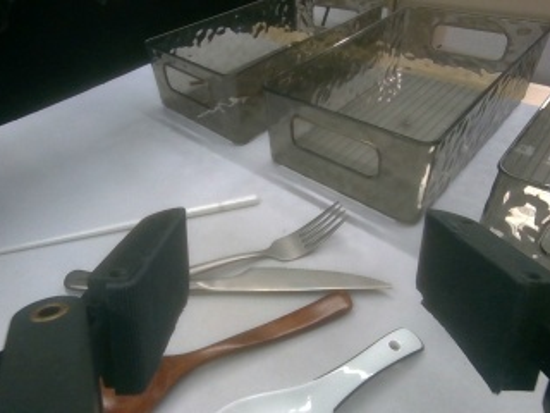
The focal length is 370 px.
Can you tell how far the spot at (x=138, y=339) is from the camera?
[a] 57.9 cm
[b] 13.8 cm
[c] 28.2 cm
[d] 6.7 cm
[d] 6.7 cm
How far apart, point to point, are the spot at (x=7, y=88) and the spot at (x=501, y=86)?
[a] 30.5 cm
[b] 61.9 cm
[b] 61.9 cm
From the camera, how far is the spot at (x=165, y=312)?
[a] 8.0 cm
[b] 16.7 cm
[a] 8.0 cm
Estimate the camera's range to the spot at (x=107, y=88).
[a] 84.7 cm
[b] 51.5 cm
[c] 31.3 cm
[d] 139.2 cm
[b] 51.5 cm
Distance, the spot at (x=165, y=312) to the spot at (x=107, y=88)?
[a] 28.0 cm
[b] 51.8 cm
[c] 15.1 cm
[b] 51.8 cm
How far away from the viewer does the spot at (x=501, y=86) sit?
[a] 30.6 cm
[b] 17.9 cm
[a] 30.6 cm
